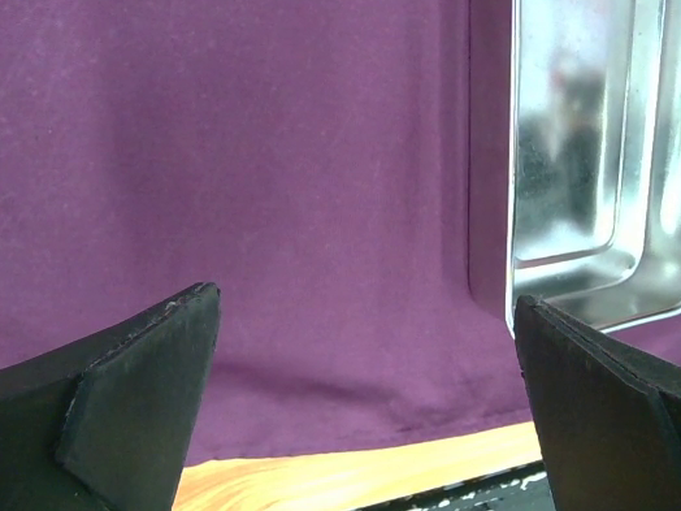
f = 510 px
How far is the tray located at (593, 118) from where the picture was taken in centimetres? Format: JSON
=> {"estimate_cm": 30.3}
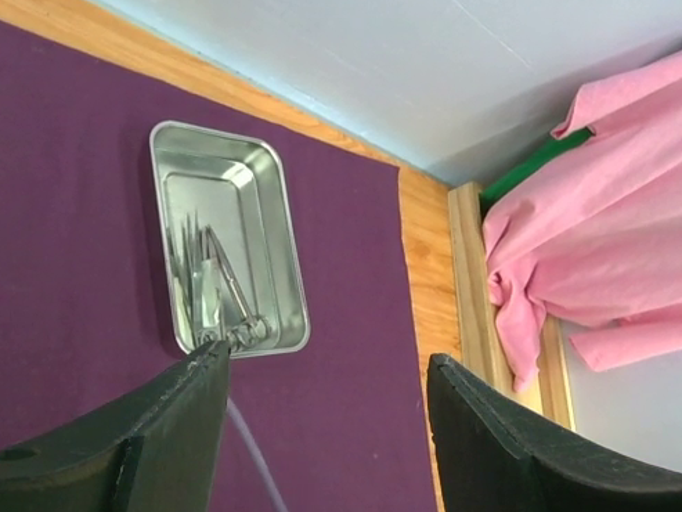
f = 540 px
How far is the surface at (36, 170) from where the picture was taken in centimetres? Format: JSON
=> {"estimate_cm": 47.4}
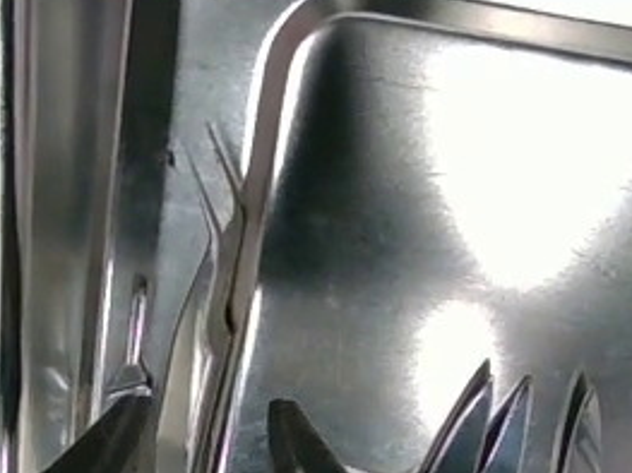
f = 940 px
How far is the slim forceps located at (224, 274) from where the picture was taken in centimetres? Format: JSON
=> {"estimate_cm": 17.3}
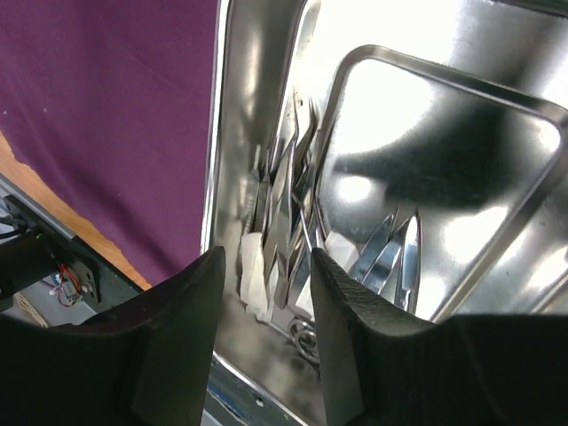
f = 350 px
How far is the surface at (116, 162) from where the picture was taken in centimetres? Format: JSON
=> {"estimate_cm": 28.1}
